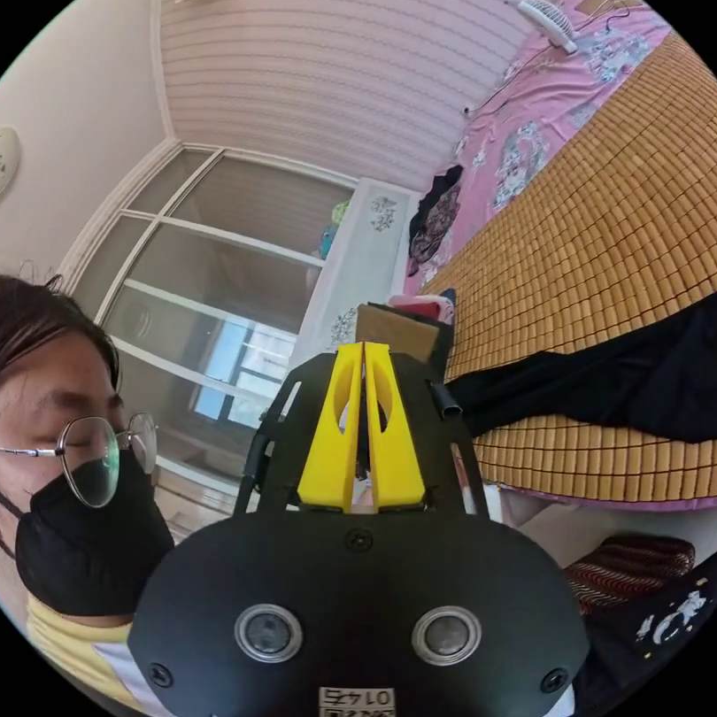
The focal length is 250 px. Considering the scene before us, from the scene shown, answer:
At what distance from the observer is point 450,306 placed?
0.79 metres

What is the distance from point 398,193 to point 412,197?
111 millimetres

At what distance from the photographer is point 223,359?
134.9 centimetres

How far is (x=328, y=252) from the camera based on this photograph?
5.001 ft

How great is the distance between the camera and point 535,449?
392 mm

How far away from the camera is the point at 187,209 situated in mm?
1394

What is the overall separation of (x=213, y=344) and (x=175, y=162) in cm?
181.7

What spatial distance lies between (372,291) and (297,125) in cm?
144.2

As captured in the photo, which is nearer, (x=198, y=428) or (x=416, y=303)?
(x=416, y=303)

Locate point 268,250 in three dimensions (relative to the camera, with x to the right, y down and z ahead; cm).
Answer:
(-58.8, -69.2, 146.0)

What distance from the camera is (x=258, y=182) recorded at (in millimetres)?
1601

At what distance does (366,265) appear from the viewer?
1482 mm

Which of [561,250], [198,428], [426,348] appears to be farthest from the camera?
[198,428]

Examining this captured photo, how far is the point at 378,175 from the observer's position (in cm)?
167.7

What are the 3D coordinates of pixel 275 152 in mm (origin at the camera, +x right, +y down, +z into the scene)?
(-699, -1695, 1562)

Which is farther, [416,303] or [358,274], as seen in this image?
[358,274]

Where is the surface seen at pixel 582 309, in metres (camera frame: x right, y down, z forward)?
(0.439, -0.089, 0.359)

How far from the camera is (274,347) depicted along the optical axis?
4.734 feet

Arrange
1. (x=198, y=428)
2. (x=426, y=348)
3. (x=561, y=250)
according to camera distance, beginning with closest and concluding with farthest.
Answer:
(x=561, y=250) → (x=426, y=348) → (x=198, y=428)

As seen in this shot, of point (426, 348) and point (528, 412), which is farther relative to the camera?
point (426, 348)

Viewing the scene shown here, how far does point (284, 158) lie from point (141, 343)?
1790 mm

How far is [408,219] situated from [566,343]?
5.149ft

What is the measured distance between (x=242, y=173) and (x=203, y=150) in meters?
0.54
